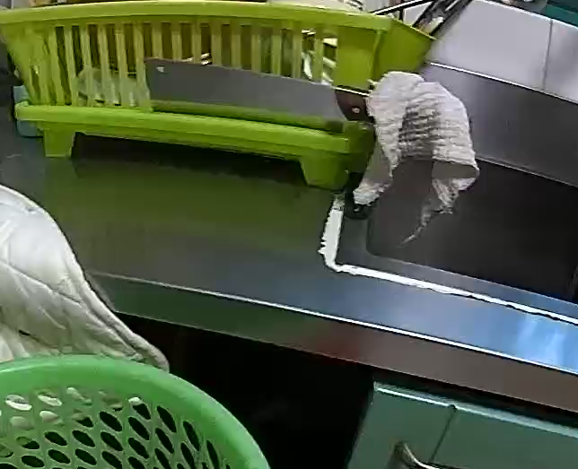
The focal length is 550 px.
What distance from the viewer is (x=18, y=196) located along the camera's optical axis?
453 millimetres

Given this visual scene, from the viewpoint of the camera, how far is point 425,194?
47.7 centimetres

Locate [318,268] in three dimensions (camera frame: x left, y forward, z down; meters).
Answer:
(-0.022, 0.411, 0.025)

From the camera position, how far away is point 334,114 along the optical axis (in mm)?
504

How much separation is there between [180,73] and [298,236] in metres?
0.187

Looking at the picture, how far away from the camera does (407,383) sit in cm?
37.5

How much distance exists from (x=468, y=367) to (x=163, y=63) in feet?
1.184

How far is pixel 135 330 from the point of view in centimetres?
39.6

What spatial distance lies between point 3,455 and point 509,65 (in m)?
0.808

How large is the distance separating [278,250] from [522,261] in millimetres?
538

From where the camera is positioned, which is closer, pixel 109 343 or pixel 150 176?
pixel 109 343

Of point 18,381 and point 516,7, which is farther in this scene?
point 516,7

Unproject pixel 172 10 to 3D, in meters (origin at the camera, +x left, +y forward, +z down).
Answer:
(0.094, 0.481, -0.213)

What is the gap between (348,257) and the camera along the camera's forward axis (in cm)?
42.5

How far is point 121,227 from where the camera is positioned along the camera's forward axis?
17.25 inches

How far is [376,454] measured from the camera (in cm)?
39.4

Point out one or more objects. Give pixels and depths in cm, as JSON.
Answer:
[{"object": "green basket", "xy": [219, 451], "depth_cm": 33.3}]
